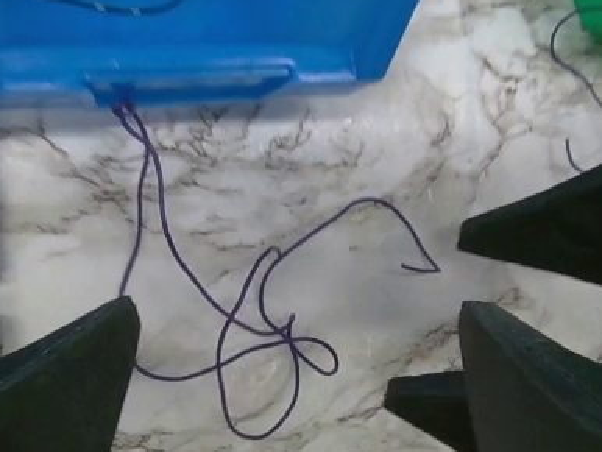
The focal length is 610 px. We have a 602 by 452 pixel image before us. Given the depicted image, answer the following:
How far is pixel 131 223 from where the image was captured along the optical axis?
263mm

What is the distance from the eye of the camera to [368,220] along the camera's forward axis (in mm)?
303

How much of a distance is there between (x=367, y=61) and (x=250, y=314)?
0.404 feet

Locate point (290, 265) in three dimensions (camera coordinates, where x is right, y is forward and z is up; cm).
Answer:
(-0.4, 28.8, -1.9)

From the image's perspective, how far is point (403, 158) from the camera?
0.311 m

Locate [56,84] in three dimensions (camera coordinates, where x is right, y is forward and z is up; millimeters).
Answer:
(-79, 203, 46)

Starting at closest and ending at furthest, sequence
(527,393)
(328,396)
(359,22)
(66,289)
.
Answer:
(527,393)
(359,22)
(66,289)
(328,396)

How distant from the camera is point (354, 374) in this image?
0.982ft

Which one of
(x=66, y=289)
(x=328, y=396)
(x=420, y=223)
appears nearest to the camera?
(x=66, y=289)

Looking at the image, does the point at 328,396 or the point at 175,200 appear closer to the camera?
the point at 175,200

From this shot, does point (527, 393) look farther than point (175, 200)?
No

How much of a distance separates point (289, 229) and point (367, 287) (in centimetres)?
5.0

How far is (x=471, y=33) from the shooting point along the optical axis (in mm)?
327

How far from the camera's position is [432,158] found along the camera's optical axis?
0.317 metres

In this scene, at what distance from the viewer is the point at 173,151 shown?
0.885 ft

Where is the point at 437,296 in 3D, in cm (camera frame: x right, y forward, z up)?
(7.2, 31.7, -3.7)

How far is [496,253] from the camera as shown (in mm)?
272

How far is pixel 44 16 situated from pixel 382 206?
17.1cm

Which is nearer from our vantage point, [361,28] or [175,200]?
[361,28]

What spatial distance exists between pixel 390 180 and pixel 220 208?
0.088m

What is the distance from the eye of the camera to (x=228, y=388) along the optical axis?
0.277 metres

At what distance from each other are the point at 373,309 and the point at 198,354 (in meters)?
0.089

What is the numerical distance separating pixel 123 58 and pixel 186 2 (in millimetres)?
73
